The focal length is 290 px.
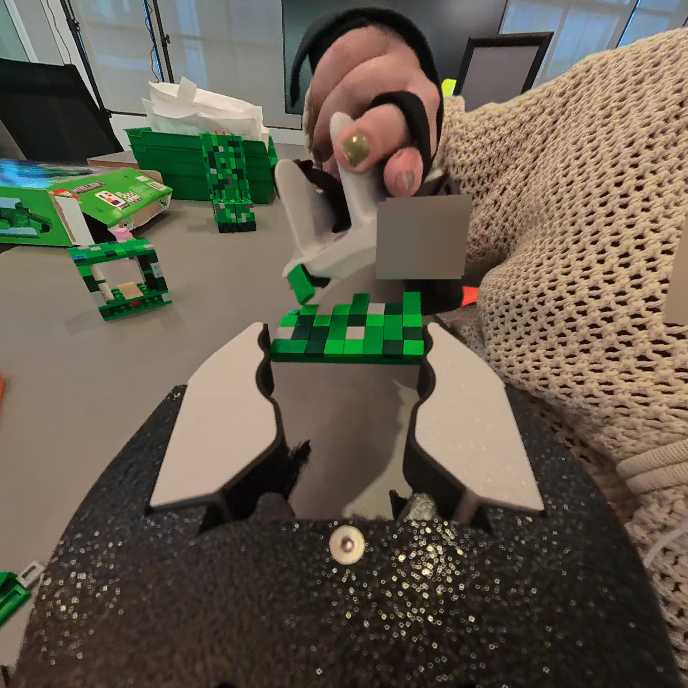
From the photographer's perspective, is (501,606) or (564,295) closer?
(501,606)

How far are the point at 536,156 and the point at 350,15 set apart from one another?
180 millimetres

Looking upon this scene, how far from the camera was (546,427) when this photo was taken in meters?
0.076

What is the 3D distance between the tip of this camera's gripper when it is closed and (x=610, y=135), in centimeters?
22.1

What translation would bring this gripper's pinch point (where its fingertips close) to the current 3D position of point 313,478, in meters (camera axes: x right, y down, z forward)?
(-0.021, 0.094, 0.038)

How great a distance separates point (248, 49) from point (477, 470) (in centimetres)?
443.0

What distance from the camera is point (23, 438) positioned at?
18.7 cm

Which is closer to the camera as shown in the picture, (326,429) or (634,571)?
(634,571)

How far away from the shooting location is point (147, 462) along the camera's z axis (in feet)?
0.219

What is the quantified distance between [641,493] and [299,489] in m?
0.177

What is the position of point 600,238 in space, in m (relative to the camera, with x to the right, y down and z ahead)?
(0.159, -0.066, 0.179)

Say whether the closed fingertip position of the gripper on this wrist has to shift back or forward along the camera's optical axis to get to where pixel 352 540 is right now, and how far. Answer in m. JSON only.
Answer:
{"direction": "back", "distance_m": 0.092}

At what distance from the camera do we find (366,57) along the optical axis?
0.144 m

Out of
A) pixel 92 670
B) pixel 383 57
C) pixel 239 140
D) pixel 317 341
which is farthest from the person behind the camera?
pixel 239 140

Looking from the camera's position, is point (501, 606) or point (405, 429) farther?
point (405, 429)

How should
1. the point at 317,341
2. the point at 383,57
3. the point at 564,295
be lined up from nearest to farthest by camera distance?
1. the point at 317,341
2. the point at 383,57
3. the point at 564,295

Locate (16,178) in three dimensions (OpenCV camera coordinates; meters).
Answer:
(-0.461, -0.232, 0.406)

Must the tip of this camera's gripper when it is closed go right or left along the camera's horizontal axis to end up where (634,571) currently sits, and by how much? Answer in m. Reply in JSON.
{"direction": "right", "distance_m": 0.049}

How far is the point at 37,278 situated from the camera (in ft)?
1.140

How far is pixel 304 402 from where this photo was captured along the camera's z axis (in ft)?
0.754

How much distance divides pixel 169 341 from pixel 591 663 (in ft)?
1.023

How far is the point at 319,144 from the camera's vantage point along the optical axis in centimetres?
16.5

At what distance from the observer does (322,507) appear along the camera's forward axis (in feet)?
0.552

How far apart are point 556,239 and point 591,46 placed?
5249 millimetres

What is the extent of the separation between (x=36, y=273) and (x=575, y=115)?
576 millimetres

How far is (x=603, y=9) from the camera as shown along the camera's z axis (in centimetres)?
311.9

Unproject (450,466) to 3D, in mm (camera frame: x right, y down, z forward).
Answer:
(24, 28, 67)
